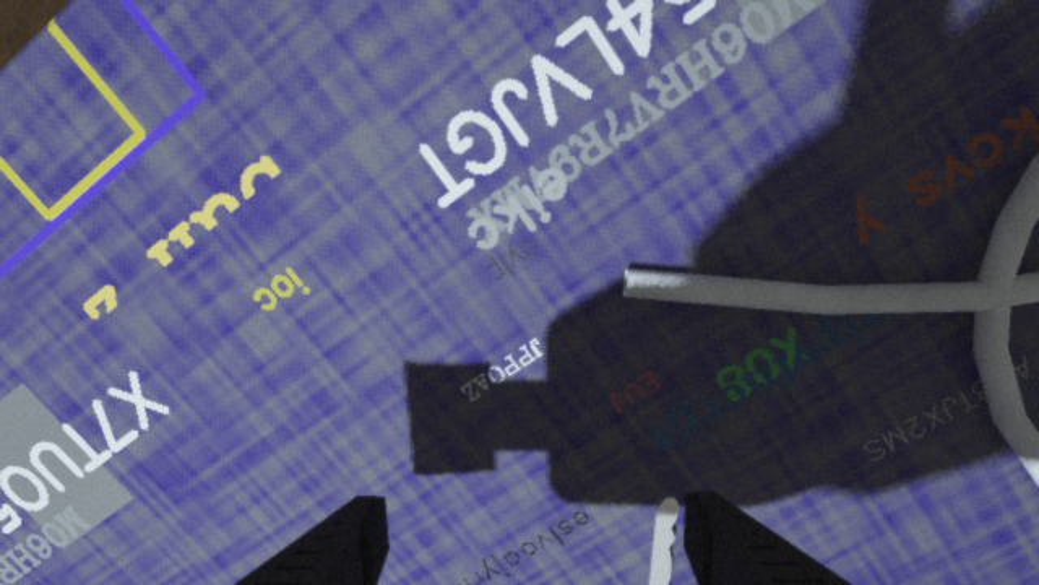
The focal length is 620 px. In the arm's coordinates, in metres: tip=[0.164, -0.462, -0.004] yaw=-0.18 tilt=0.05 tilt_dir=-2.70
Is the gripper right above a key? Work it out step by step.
Key: at (663, 538)
Where the gripper would land: (538, 465)
Error right in the image ≈ 0.033 m
Error up in the image ≈ -0.019 m
Image right, in the arm's axes = (cos(yaw), sin(yaw)) = (cos(-0.18), sin(-0.18)) = (0.984, -0.179)
Image up, in the arm's axes = (-sin(yaw), cos(yaw)) = (0.179, 0.984)
Move = error right × image right + error up × image up = 0.033 × (0.984, -0.179) + (-0.019) × (0.179, 0.984) = (0.029, -0.025) m
Target = tip + move = (0.164, -0.462) + (0.029, -0.025) = (0.193, -0.487) m
Distance to move = √(0.029² + (-0.025)²) = 0.038 m
Lined up (within 0.02 m)? 0.038 ≥ 0.02, so no
